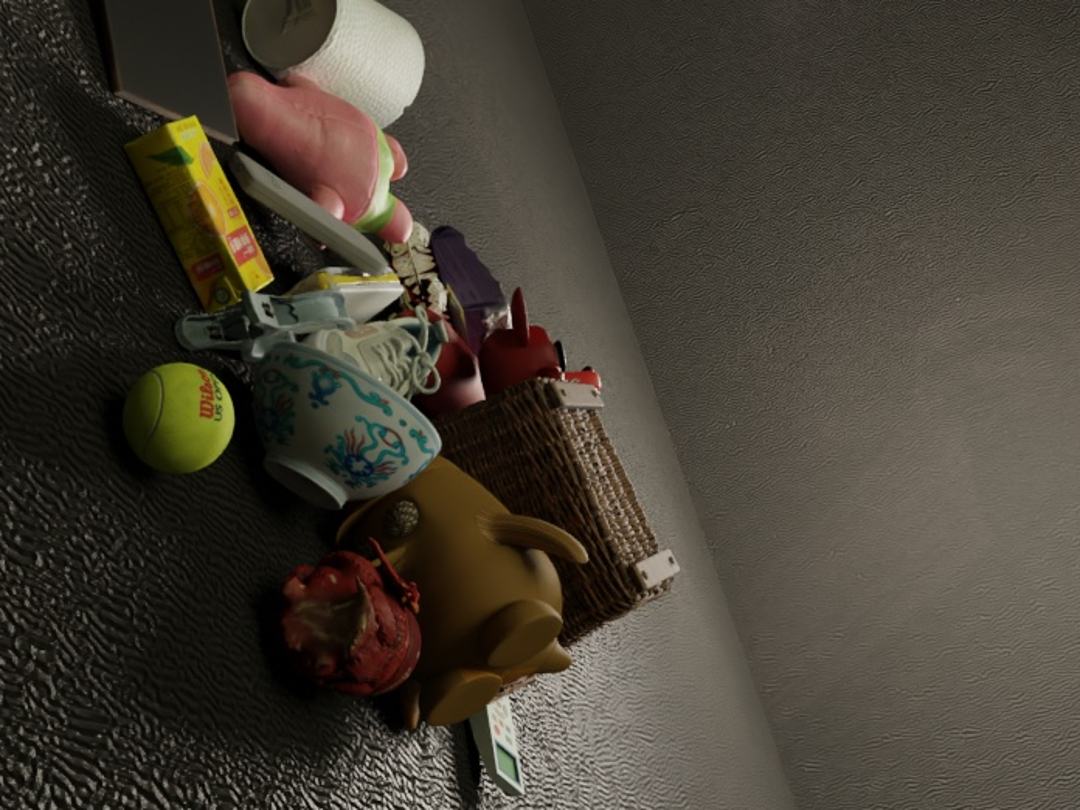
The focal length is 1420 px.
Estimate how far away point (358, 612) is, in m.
0.89
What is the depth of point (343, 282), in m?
1.21
